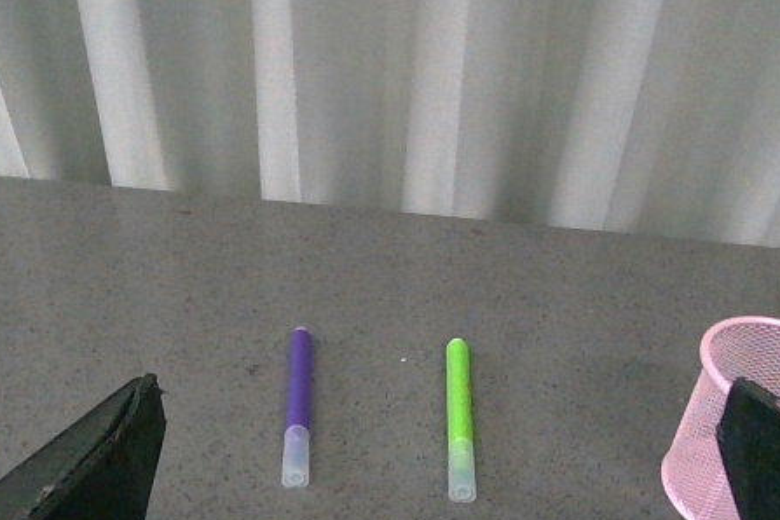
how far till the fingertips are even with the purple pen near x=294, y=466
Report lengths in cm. 21.1
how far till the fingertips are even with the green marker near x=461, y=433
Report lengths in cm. 23.8
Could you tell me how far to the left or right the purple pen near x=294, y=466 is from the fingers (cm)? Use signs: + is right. -5.2
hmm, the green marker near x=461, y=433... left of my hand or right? right
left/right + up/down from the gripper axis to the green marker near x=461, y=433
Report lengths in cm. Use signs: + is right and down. [4.8, 23.6]
